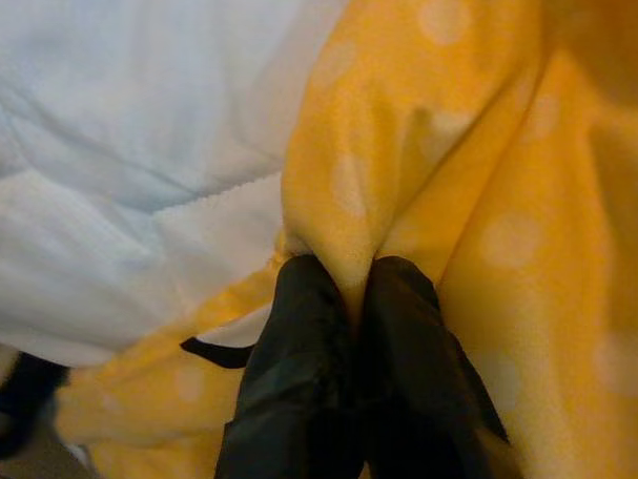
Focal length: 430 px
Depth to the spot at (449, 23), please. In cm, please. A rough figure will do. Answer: around 8 centimetres
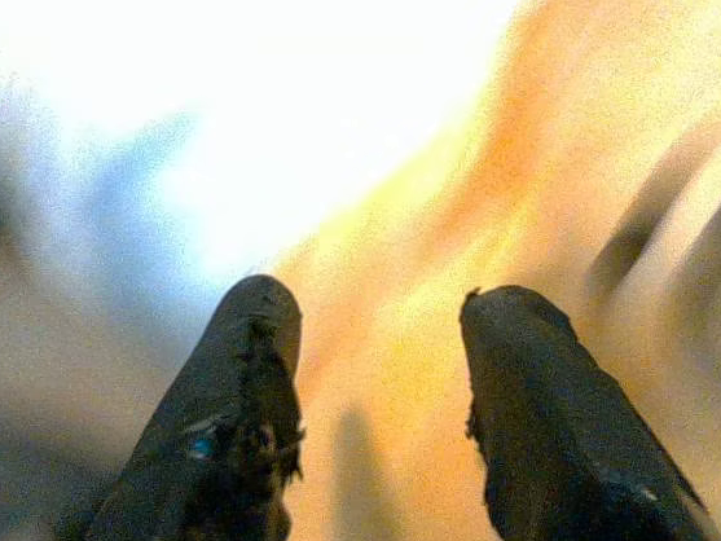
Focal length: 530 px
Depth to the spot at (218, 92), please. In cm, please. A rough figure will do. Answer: around 25 centimetres
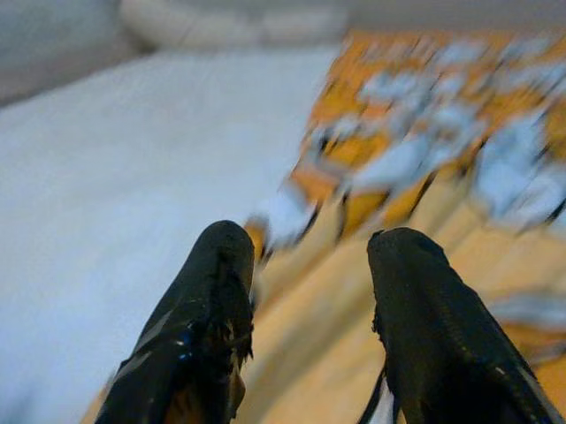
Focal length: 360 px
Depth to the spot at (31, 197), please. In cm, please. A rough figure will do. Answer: around 45 centimetres
